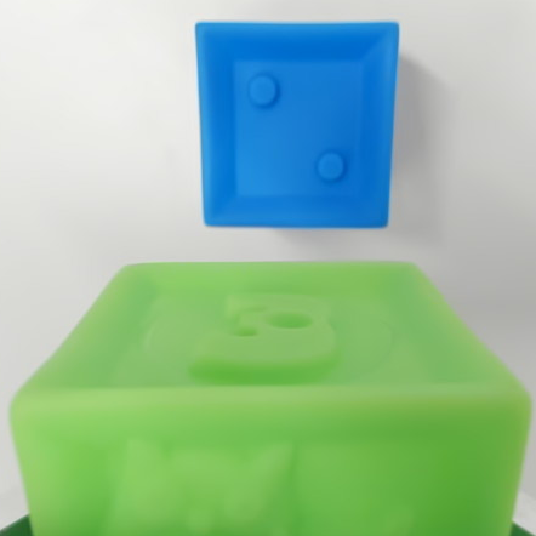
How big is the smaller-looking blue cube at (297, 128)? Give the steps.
True size ≈ 5.4 cm
Edges: (297, 23), (297, 226)
Apparent size = 226 - 23 = 203 px
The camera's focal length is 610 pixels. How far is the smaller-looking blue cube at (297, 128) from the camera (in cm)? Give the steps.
Distance from the camera = focal length · true size / apparent size = 610 · 5.4 / 203 = 16.2 cm
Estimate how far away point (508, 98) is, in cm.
21.5
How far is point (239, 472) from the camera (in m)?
0.075
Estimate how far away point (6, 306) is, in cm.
23.6
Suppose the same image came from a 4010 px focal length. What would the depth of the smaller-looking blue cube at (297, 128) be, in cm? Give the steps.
Distance from the camera = focal length · true size / apparent size = 4010 · 5.4 / 203 = 106.7 cm
